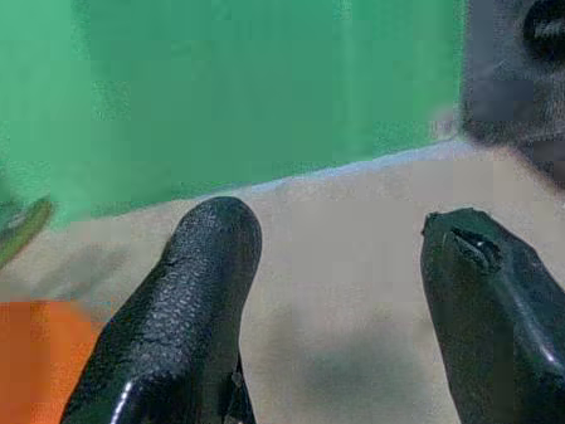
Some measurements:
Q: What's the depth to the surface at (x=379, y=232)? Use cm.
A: About 32.0 centimetres from the camera.
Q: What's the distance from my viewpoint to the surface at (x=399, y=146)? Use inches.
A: About 15.2 inches.
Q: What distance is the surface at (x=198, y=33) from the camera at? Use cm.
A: Looks like 32.1 centimetres.
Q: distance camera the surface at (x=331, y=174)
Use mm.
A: 380 millimetres or so.
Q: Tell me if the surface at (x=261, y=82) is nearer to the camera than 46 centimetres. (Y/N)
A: Y
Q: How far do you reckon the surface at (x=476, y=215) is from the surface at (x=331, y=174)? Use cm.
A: approx 29.7 centimetres
